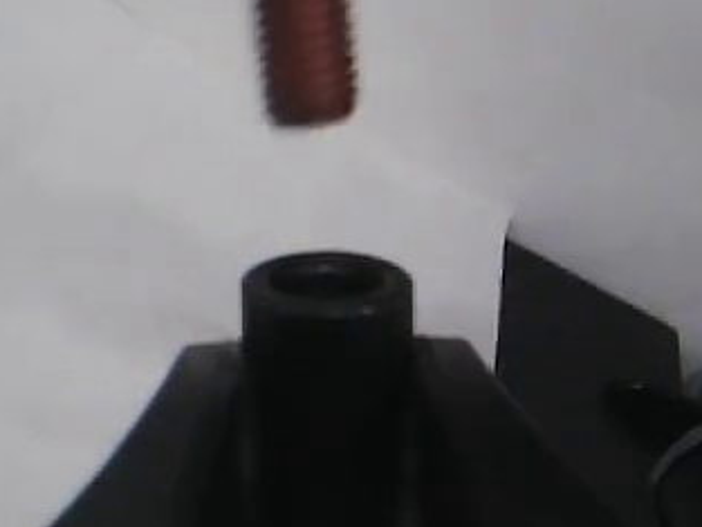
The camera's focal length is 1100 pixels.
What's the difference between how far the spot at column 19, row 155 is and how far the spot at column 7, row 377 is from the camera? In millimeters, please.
92 mm
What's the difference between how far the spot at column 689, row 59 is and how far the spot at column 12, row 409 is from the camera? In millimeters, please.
142 mm
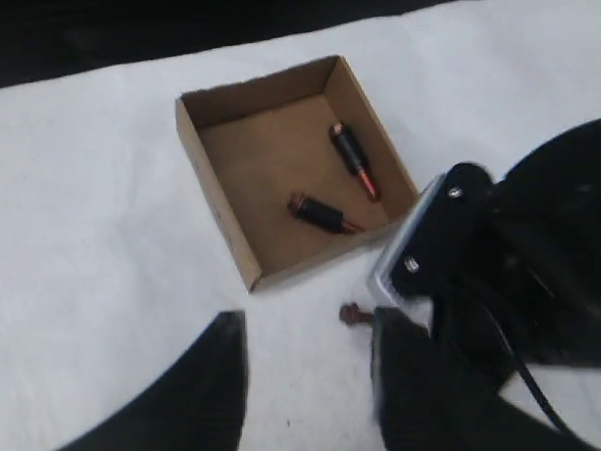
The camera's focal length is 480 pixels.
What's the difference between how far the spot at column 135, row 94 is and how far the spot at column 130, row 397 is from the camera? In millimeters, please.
83 mm
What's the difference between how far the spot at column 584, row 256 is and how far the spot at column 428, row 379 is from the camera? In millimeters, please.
93 mm
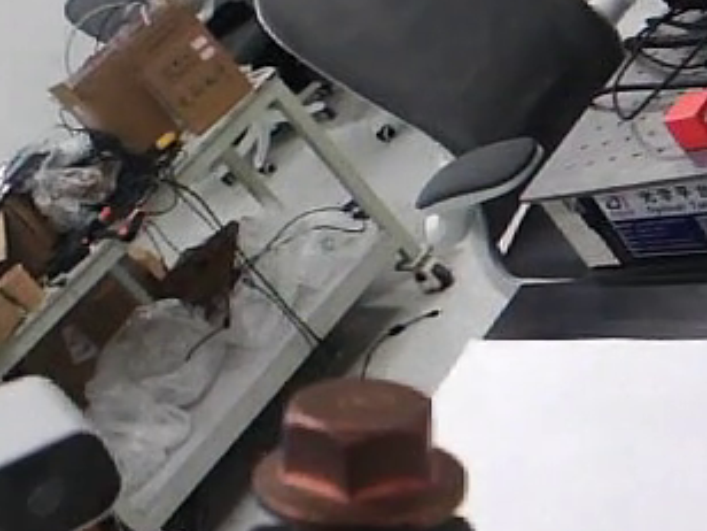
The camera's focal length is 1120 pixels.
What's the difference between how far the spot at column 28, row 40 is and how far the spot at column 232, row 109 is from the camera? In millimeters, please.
1091 mm
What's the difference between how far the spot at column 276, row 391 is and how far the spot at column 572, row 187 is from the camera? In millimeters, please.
1712 mm
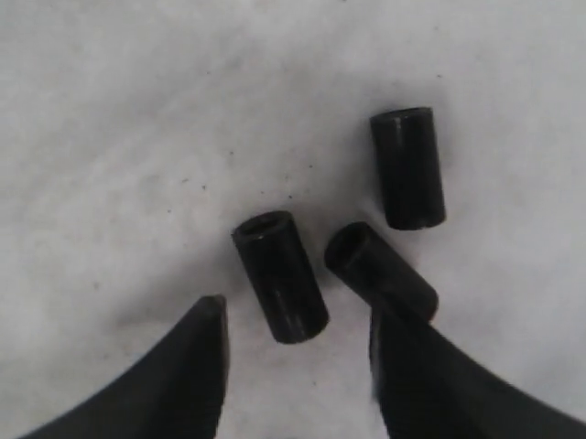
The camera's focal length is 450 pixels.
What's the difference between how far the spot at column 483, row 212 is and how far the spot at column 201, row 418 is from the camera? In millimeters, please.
64 mm
